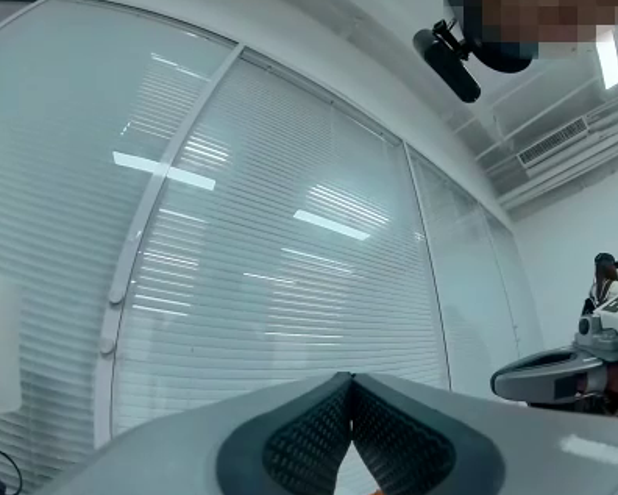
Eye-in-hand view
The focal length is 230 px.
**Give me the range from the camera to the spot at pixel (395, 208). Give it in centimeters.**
105 centimeters

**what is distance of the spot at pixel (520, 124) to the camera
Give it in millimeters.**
2032 millimeters

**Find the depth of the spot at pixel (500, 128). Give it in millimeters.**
2124 millimeters

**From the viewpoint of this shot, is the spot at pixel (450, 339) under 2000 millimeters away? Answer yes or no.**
yes

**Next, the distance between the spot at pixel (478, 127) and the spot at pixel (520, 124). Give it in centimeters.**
63 centimeters

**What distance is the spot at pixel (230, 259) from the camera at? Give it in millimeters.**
576 millimeters

